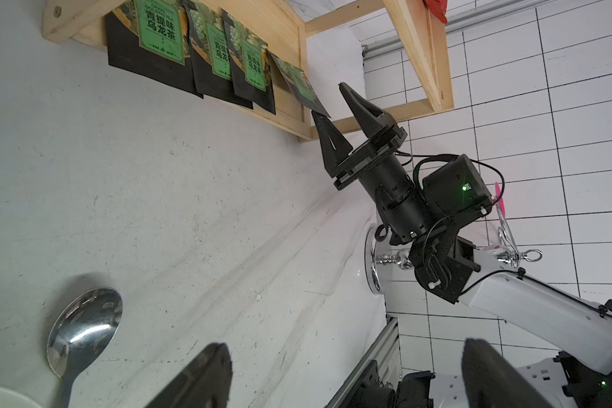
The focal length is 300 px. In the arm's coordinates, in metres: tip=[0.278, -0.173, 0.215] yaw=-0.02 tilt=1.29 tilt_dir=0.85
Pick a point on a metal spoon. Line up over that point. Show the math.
Metal spoon: at (85, 325)
Spot straight below the gripper: (27, 332)
Offset right in the image ≈ 0.021 m
Offset up in the image ≈ 0.002 m
Image right, in the arm's axes = (cos(yaw), sin(yaw)) = (cos(-0.02), sin(-0.02)) = (1.000, -0.020)
Image up, in the arm's axes = (-sin(yaw), cos(yaw)) = (0.020, 1.000)
Move = offset right × image right + offset up × image up = 0.021 × (1.000, -0.020) + 0.002 × (0.020, 1.000) = (0.021, 0.002) m
Goal = tip + move = (0.278, -0.173) + (0.021, 0.002) = (0.299, -0.171) m
Distance to move = √(0.021² + 0.002²) = 0.021 m
Lined up before the move (within 0.02 m)? 0.021 ≥ 0.02, so no
